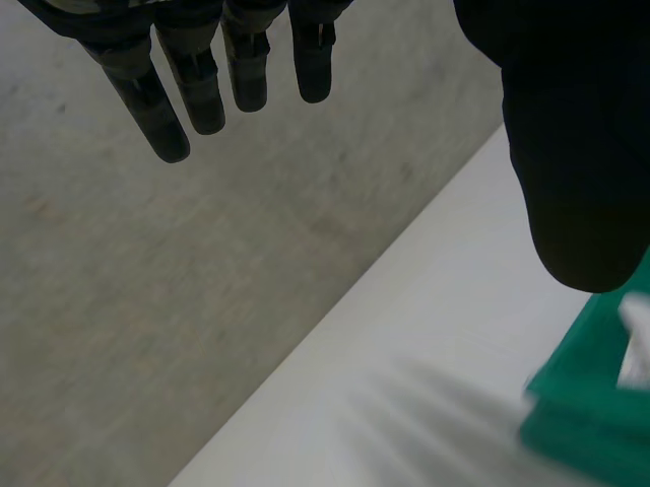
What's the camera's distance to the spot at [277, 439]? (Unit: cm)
Its depth is about 44.5 cm.

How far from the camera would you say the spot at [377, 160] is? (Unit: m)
About 0.694 m from the camera.

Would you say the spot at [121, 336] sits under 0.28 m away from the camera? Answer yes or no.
no

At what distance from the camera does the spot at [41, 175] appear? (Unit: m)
It's roughly 0.542 m from the lens.

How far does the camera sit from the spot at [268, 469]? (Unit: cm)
Close to 40.9 cm.

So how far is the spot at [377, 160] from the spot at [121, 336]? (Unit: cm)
Somewhere around 49.0 cm.

